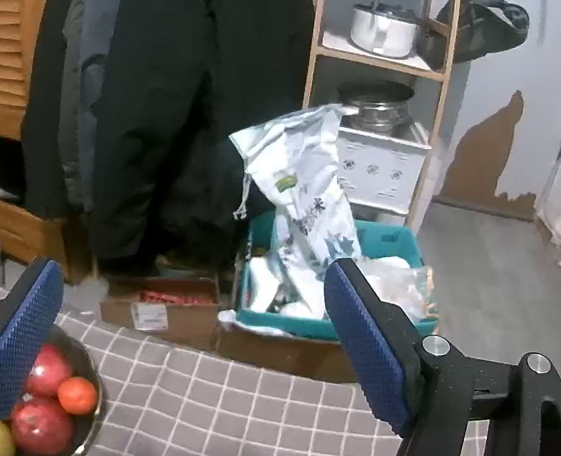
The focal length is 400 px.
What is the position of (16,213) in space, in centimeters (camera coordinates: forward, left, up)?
(87.0, 67.6, 1.5)

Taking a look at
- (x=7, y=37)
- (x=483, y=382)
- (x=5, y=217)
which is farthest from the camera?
(x=5, y=217)

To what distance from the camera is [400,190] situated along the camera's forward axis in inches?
33.27

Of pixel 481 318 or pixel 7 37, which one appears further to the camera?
pixel 481 318

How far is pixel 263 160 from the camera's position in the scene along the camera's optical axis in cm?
60.0

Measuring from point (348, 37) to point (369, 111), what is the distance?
19.0 cm

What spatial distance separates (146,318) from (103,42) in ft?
1.898

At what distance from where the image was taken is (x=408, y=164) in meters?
0.806

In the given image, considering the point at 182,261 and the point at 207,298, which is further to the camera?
the point at 182,261

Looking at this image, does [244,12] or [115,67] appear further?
[244,12]

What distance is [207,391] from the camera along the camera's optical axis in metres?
0.467

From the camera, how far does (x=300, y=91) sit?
31.84 inches

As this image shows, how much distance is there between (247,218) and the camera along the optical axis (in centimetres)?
75.5

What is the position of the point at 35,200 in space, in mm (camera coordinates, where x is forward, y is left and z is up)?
(697, 492, 43)

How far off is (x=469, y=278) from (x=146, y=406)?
126.5 centimetres

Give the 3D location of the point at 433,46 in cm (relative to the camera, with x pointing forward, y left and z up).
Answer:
(81.8, -37.9, 39.7)

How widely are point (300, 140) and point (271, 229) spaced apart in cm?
21.7

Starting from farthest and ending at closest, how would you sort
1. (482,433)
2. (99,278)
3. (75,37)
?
(99,278) > (75,37) > (482,433)

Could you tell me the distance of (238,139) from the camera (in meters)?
0.588

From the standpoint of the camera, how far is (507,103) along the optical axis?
57.99 inches

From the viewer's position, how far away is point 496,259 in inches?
58.10

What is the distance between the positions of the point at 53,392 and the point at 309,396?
0.307 m

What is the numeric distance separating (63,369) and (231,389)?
20.5 centimetres
